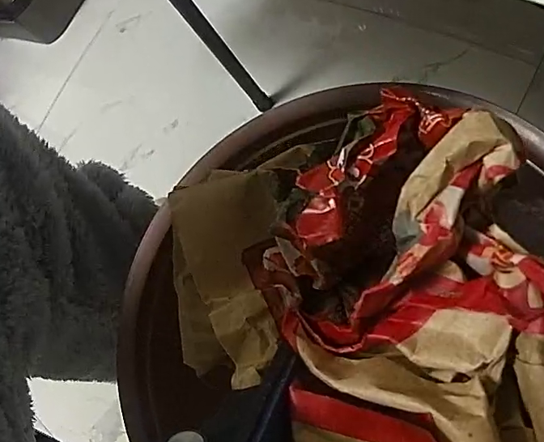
Question: The spot at pixel (370,385) is less than 20 cm from camera, true?
Answer: Yes.

Question: Camera-wise, the spot at pixel (97,29) or the spot at pixel (219,282), which is closer?
Answer: The spot at pixel (219,282).

Question: the depth at the spot at pixel (252,103)? A rough figure will do.
Answer: 69 cm.

Question: Depth estimate for the spot at pixel (354,342), please. A rough figure will do.
Answer: 10 cm.

